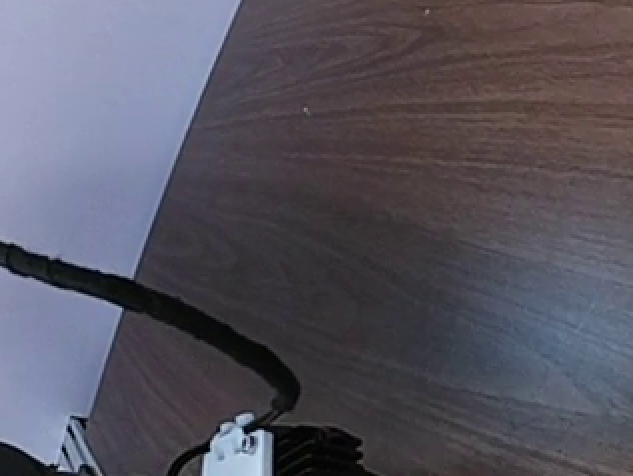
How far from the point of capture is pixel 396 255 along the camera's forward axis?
406 millimetres

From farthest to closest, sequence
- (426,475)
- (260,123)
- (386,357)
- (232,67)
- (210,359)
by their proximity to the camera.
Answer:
(232,67)
(260,123)
(210,359)
(386,357)
(426,475)

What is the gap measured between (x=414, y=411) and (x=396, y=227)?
0.387ft

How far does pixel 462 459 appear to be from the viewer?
31.2 cm

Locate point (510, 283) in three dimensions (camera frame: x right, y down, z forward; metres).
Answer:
(0.095, 0.022, 0.325)

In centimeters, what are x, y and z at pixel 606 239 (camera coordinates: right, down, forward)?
(13.0, 0.0, 28.7)

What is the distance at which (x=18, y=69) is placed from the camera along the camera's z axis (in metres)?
0.73

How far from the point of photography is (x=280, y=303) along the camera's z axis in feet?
1.63

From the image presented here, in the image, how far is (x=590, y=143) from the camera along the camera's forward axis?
31.0 centimetres

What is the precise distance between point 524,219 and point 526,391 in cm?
8.8

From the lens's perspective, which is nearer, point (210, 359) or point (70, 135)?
point (210, 359)

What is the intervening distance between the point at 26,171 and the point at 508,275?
619 millimetres

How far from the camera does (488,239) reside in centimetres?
34.7

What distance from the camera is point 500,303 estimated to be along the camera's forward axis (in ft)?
1.07

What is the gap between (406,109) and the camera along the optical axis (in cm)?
44.5

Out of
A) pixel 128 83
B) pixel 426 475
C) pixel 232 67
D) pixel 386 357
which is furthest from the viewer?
pixel 128 83

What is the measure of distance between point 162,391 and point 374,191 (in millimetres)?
306

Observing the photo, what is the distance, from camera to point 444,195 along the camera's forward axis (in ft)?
1.27

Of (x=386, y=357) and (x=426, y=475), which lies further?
(x=386, y=357)

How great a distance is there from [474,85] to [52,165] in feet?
1.82

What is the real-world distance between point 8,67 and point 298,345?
51.9 centimetres

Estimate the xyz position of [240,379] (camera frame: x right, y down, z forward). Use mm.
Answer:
(-58, 106, 506)
